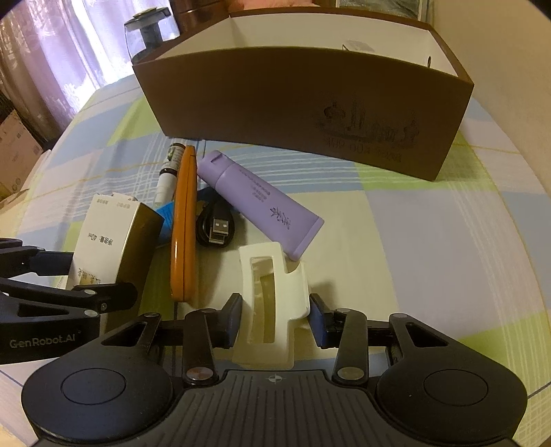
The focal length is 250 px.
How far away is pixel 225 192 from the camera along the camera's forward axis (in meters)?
0.200

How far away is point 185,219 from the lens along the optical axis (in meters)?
0.187

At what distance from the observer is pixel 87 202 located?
0.881 feet

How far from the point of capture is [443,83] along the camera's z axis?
134 mm

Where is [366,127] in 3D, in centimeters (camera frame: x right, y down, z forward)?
(8.1, -9.8, 20.3)

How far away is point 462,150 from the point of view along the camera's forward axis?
0.801ft

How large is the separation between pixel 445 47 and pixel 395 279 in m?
0.260

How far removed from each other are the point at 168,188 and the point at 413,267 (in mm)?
237

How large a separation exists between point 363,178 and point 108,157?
0.346 m

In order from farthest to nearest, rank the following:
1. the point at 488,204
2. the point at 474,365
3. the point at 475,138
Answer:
the point at 475,138
the point at 488,204
the point at 474,365

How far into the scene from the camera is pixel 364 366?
0.198ft

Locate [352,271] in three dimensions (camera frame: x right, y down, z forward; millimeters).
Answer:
(59, 25, 190)

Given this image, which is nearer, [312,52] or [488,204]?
[312,52]

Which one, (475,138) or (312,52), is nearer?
(312,52)

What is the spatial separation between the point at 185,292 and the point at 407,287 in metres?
0.164

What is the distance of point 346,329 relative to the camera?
81 millimetres

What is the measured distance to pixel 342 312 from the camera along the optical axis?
9.7 cm

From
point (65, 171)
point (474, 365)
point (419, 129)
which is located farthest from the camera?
point (65, 171)

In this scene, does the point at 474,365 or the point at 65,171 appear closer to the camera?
the point at 474,365

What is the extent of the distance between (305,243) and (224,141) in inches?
6.60

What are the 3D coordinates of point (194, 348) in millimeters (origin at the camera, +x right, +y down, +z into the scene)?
(-24, 33, 69)

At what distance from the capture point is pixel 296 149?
0.855ft

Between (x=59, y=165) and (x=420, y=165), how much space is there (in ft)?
1.814
